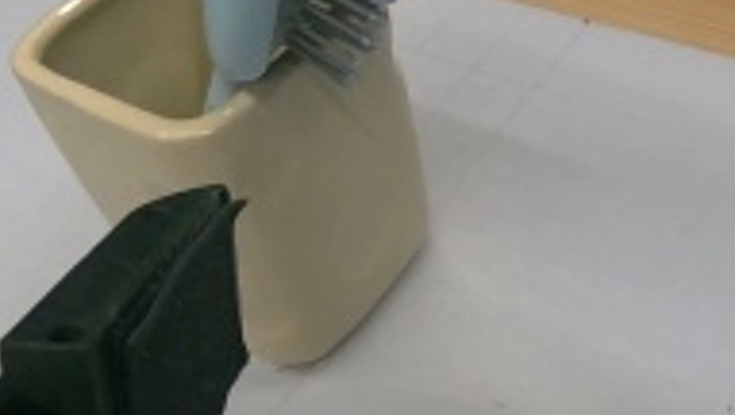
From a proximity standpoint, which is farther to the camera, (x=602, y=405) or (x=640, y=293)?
(x=640, y=293)

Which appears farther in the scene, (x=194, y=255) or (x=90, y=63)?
(x=90, y=63)

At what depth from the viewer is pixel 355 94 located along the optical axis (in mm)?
219

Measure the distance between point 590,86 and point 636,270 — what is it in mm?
96

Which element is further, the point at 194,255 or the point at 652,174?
the point at 652,174

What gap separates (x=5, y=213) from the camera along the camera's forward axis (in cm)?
35.1

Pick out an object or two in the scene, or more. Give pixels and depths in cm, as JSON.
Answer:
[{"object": "cup", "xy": [267, 170], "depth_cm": 20.8}]

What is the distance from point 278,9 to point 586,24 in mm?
231

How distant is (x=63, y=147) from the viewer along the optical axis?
0.233 meters

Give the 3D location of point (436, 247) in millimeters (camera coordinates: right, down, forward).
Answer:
(25, 14, 295)

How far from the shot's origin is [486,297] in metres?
0.277

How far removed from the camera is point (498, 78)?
350mm

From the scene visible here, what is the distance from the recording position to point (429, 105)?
0.347 m

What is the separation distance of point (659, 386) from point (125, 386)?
205mm

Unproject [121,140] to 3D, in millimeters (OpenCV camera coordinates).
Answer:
(-58, -16, 206)

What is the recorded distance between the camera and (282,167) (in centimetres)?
21.0

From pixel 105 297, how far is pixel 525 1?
373 millimetres

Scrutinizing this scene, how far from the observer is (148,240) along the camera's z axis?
0.290 ft
